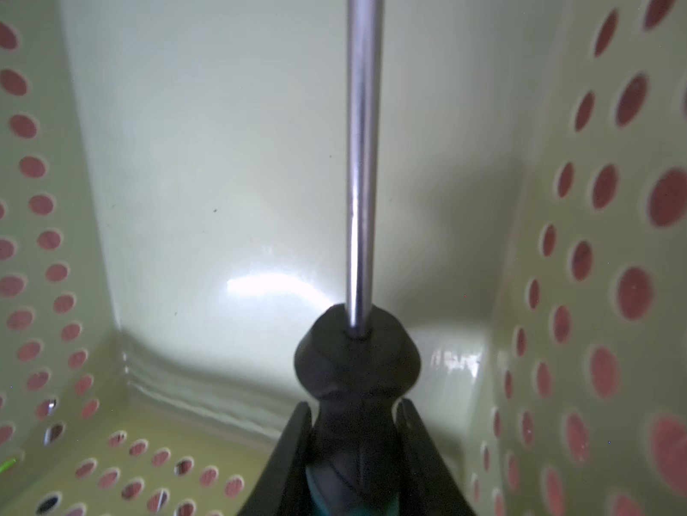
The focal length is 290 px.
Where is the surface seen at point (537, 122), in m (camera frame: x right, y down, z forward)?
(0.059, -0.039, 0.084)

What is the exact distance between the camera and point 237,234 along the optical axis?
12.6 cm

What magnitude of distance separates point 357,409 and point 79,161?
16.0cm

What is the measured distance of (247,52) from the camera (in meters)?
0.103

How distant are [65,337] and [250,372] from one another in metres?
0.092

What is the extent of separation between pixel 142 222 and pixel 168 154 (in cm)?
3.6

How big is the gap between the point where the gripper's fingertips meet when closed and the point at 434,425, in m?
0.061

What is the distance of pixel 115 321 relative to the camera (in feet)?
0.552

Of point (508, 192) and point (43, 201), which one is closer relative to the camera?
point (508, 192)

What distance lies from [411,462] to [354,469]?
1.3 centimetres

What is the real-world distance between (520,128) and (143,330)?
196 mm

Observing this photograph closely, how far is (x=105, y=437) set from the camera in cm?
16.8

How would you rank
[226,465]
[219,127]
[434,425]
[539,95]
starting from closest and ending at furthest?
1. [539,95]
2. [219,127]
3. [434,425]
4. [226,465]

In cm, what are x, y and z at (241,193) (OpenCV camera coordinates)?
(-4.1, -2.5, 12.0)

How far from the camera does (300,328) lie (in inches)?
5.23

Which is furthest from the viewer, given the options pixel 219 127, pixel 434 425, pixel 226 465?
pixel 226 465

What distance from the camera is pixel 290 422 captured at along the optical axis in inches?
2.97

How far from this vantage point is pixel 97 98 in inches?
4.99

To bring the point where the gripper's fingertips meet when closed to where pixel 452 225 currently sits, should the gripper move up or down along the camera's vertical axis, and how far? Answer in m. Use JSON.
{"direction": "up", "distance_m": 0.060}

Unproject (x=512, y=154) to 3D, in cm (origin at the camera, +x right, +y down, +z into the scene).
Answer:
(5.4, -3.1, 8.9)

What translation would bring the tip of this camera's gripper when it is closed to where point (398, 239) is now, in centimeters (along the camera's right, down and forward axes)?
(1.8, -5.5, 1.3)

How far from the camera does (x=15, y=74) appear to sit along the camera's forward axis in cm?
11.5

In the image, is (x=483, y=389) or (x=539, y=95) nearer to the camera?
(x=539, y=95)

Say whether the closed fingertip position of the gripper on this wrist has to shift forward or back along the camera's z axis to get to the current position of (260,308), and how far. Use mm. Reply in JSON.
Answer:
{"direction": "forward", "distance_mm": 40}

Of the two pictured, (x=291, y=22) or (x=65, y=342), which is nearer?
(x=291, y=22)

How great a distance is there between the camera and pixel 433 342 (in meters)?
0.121

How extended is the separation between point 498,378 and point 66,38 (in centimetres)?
21.4
